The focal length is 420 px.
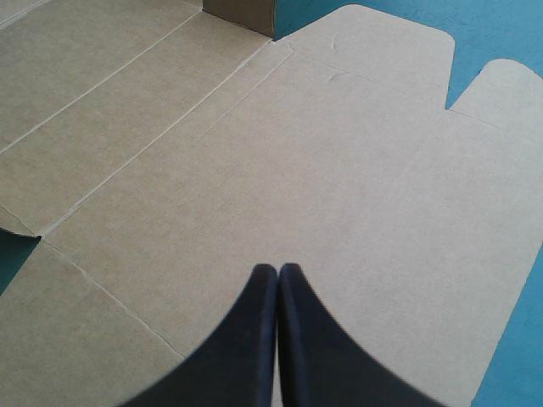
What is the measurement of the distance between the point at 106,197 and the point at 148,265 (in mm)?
70

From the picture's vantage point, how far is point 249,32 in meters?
0.43

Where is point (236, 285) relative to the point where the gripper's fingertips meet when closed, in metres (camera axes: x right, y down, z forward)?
(-0.024, 0.034, 0.149)

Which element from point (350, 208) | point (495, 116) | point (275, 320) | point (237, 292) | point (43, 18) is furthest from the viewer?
point (43, 18)

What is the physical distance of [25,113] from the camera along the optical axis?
372 millimetres

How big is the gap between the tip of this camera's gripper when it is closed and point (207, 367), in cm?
5.4

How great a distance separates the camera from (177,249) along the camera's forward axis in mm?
288

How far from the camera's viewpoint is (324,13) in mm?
448

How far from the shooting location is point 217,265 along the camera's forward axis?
28.0 centimetres

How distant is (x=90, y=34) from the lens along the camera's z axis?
440 millimetres

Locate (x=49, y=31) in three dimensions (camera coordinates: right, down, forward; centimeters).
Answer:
(-23.2, -16.0, 44.4)

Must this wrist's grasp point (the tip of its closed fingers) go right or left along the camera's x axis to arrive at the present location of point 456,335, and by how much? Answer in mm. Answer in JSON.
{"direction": "right", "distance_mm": 108}

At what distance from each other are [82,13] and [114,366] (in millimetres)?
384

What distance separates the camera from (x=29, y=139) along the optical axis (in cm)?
35.3

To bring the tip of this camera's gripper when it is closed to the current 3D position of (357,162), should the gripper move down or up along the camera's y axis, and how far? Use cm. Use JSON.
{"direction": "up", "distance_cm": 4.9}

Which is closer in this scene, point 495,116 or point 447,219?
point 447,219

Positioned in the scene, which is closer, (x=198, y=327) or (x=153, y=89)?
(x=198, y=327)

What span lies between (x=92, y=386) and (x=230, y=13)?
362 millimetres

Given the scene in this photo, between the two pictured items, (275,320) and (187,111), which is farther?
(187,111)

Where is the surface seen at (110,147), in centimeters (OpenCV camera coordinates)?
(-13.1, -3.0, 34.5)

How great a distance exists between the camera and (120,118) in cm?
36.5

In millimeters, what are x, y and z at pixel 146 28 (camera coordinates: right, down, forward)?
(-130, -164, 443)

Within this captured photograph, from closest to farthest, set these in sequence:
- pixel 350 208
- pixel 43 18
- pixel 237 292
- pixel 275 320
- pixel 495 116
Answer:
1. pixel 275 320
2. pixel 237 292
3. pixel 350 208
4. pixel 495 116
5. pixel 43 18

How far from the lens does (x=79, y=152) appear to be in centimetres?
34.3

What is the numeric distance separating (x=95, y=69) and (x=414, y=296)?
0.34 meters

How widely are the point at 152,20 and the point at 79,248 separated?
0.892 ft

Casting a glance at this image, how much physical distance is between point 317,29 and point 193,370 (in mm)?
415
